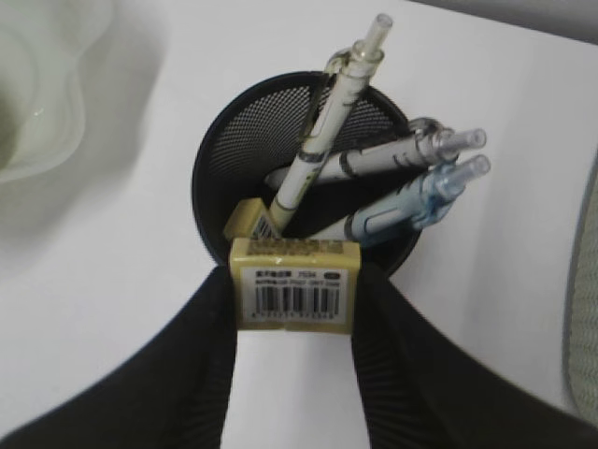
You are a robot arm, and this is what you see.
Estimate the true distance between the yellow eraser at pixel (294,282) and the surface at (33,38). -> 11.0 inches
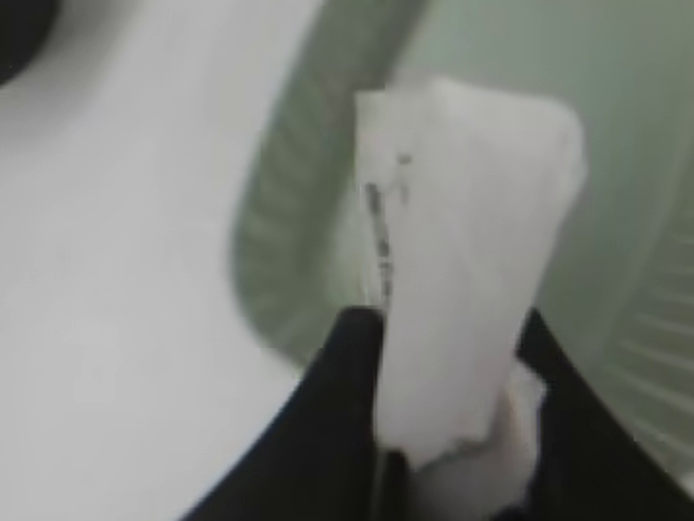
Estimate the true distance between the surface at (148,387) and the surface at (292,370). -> 1.8 inches
